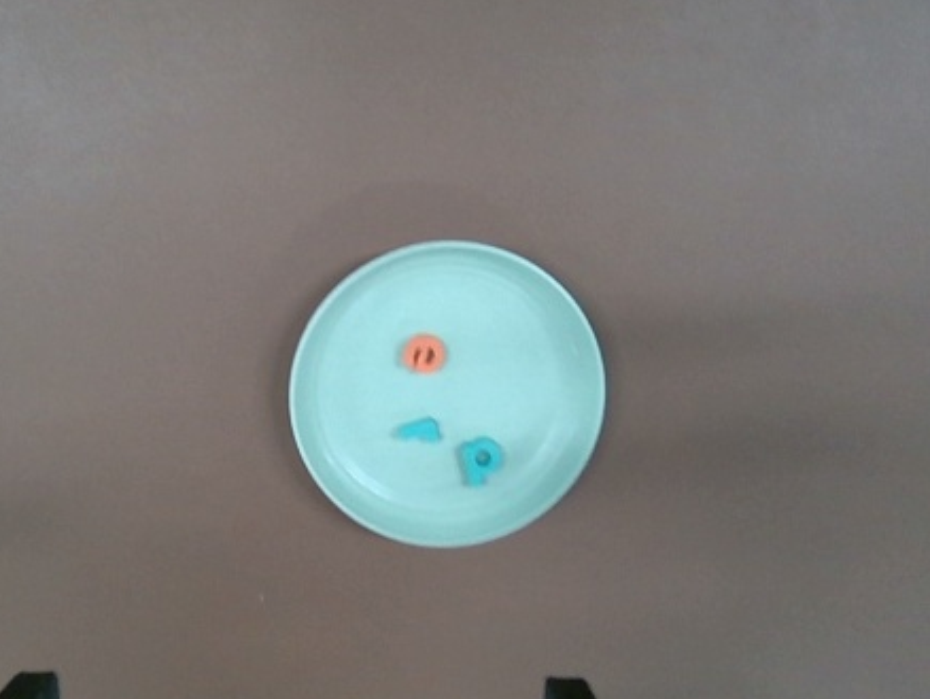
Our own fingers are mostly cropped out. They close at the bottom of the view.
In the eye-in-hand camera, how far vertically is the plate at (446, 387) from the gripper's approach line in centimeters? A rough figure will do. Don't use digits.
up two centimetres
How far is the plate at (446, 387) beyond where the jaws currently end, along the gripper axis in centimeters? A rough figure will do. Don't use digits.
thirty-eight centimetres
Would the gripper have to move left or right to meet the plate at (446, 387)?
right
